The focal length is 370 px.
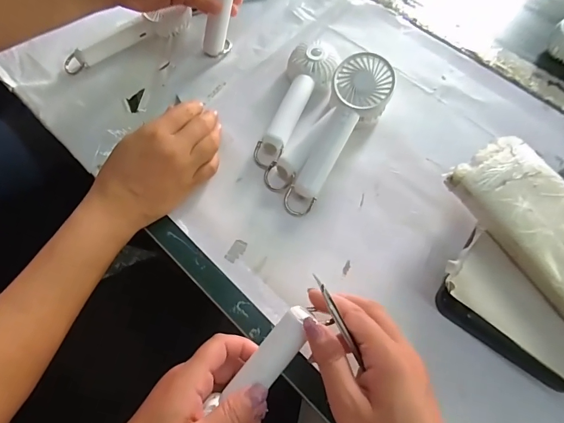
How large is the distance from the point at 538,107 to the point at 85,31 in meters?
0.538

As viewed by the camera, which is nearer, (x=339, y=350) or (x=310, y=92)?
(x=339, y=350)

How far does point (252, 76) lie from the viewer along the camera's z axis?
1.444ft

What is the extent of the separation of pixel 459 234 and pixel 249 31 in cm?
33.5

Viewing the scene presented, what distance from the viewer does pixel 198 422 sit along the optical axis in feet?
0.812

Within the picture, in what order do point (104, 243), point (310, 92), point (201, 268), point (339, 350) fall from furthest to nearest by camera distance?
point (310, 92), point (201, 268), point (104, 243), point (339, 350)

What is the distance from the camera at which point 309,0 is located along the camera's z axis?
0.492 metres

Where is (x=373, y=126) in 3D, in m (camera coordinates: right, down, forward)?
(0.097, -0.091, 0.413)

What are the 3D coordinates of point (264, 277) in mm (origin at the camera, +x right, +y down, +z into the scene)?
(-17, 60, 344)

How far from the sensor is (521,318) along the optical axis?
0.309m

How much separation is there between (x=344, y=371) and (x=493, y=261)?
16.3cm

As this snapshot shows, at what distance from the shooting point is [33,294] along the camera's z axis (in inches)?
10.55

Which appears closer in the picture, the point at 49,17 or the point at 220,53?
the point at 49,17

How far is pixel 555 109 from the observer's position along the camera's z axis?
43.2cm

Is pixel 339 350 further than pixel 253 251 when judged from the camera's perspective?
No

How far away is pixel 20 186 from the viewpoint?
2.208 feet

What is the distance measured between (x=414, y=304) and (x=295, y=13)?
37.6 cm

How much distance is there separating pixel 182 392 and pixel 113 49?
390mm

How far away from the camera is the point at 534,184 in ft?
1.085

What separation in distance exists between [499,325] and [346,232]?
13.9 centimetres

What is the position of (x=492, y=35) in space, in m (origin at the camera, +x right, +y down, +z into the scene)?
(0.254, -0.215, 0.481)

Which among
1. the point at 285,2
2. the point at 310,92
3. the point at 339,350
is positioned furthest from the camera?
the point at 285,2

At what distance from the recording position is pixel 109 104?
0.414 m
